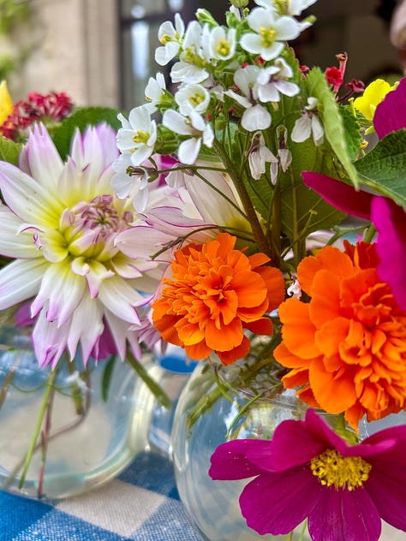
[request] Find the true width of the orange marigold located at column 217, row 300. Report lengths in cm. Tell me briefly.
[reply] Close to 4.9cm.
[request] Looking at this photo, what's the depth of the round glass vase located at column 217, row 425 in cm? Tell me briefly.
[reply] Estimated at 36.5cm.
[request] the orange marigold located at column 217, row 300 vs the green stem located at column 38, row 426, which is further away
Tell me briefly.
[reply] The green stem, it's more distant.
[request] How long is the white flower located at column 249, row 99 in reality in cm? Tell me briefly.
[reply] Around 2.2cm, longest side.
[request] Range to the white flower located at column 249, row 99 in cm? Tell me briefly.
[reply] About 28.0cm from the camera.
